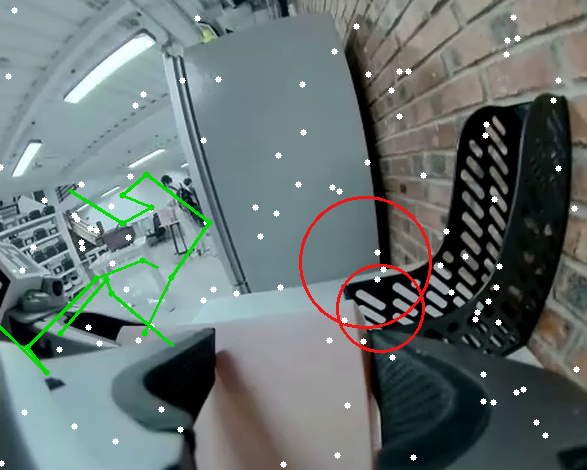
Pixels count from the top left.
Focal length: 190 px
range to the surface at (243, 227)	61.6 centimetres
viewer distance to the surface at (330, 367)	9.3 centimetres
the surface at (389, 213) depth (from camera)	64.1 centimetres
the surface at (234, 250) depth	64.4 centimetres
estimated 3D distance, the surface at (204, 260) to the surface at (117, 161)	336.4 centimetres
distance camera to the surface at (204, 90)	47.9 centimetres
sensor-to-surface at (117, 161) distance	350.4 centimetres
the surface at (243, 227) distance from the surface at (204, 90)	44.8 centimetres
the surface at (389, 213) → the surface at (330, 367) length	65.0 centimetres
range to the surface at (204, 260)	337.5 centimetres
